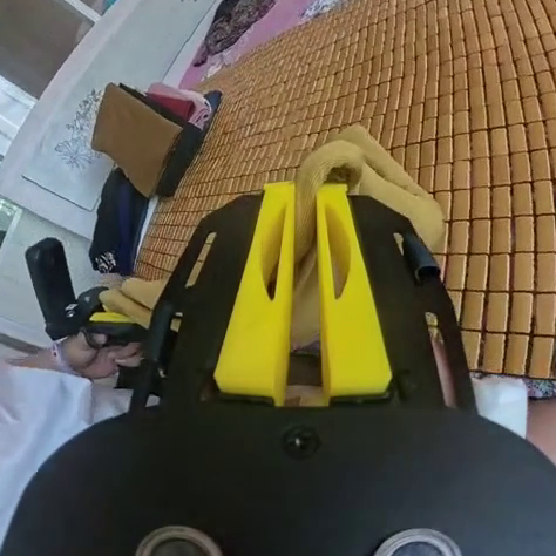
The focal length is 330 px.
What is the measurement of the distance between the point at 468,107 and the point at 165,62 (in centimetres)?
141.8

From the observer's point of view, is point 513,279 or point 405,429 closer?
point 405,429

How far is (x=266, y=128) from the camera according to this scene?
0.661 meters

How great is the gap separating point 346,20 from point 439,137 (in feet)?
1.590

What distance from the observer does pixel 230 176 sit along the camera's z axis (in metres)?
0.689

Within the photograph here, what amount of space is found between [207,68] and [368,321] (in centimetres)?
144.2

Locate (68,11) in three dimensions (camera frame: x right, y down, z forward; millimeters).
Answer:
(-1077, -1186, 1052)

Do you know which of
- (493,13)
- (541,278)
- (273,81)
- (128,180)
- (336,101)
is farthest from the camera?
(128,180)

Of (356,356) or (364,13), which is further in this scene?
(364,13)

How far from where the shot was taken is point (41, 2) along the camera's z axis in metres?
0.964

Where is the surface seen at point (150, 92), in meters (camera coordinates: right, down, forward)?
(-0.421, -0.562, 0.886)

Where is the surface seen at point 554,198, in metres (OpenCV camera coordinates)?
(0.274, -0.060, 0.249)

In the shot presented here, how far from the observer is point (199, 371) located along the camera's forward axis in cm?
6.8

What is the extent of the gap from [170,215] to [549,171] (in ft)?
2.755

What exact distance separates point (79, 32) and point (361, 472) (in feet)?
6.158

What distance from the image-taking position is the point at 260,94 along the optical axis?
2.397 ft

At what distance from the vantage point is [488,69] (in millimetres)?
319

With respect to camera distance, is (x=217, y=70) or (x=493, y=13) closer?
(x=493, y=13)

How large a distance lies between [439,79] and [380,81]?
4.42 inches

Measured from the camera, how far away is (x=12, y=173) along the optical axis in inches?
39.74

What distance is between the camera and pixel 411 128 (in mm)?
393

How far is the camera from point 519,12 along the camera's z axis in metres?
0.288

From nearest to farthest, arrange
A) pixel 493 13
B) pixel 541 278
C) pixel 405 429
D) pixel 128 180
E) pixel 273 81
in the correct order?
1. pixel 405 429
2. pixel 541 278
3. pixel 493 13
4. pixel 273 81
5. pixel 128 180
